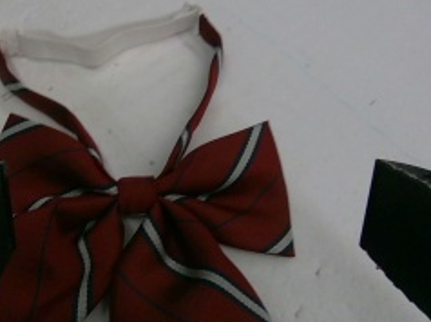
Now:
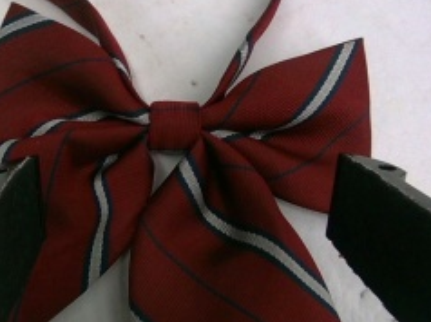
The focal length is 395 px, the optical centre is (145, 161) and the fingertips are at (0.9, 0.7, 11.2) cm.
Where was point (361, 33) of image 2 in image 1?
[270, 117]
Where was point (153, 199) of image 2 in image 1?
[125, 252]
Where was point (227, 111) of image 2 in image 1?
[174, 180]
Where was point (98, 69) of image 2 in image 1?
[77, 157]
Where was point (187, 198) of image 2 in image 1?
[151, 249]
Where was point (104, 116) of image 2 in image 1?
[83, 192]
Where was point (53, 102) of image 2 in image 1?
[44, 184]
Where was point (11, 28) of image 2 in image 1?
[10, 131]
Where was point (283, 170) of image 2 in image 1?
[222, 221]
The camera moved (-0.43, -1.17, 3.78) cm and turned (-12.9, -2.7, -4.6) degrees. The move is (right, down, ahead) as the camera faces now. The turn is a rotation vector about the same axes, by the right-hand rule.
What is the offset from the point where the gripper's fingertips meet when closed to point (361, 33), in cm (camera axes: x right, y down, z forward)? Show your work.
In image 1: (270, 117)
Lens distortion: small
Corrected for the turn = (270, 117) rotated by (12.9, 2.7, 4.6) degrees = (305, 33)
Parallax in x = 305 - 361 = -56 px
Pixels from centre = 305 - 145 = 160 px
Depth = (focal length * move right - pixels from centre * move ahead) / parallax = (395 * (-0.43) - 160 * 3.78) / (-56) = (-169.85 - 604.8) / (-56) = -774.65 / (-56) = 13.8 cm
Right of the camera = (x - centre x) * depth / focal length = (361 - 145) * 13.8 / 395 = 7.5 cm
Down from the camera = (y - centre y) * depth / focal length = (33 - 161) * 13.8 / 395 = -4.5 cm
Offset = (right, down, depth) - fingertips = (7.5, -4.5, 13.8) - (0.9, 0.7, 11.2) = (6.6, -5.2, 2.6) cm
Between the fingers? no
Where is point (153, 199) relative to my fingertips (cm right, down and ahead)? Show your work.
In image 1: (125, 252)
Lens distortion: small
Corrected for the turn = (125, 252) rotated by (12.9, 2.7, 4.6) degrees = (140, 160)
Parallax in y = 160 - 199 = -39 px
Pixels from centre = 160 - 161 = -1 px
Depth = (focal length * move down - pixels from centre * move ahead) / parallax = (395 * (-1.17) - (-1) * 3.78) / (-39) = (-462.15 - (-3.78)) / (-39) = -458.37 / (-39) = 11.8 cm
Right of the camera = (x - centre x) * depth / focal length = (153 - 145) * 11.8 / 395 = 0.2 cm
Down from the camera = (y - centre y) * depth / focal length = (199 - 161) * 11.8 / 395 = 1.1 cm
Offset = (right, down, depth) - fingertips = (0.2, 1.1, 11.8) - (0.9, 0.7, 11.2) = (-0.7, 0.4, 0.6) cm
Between the fingers? yes
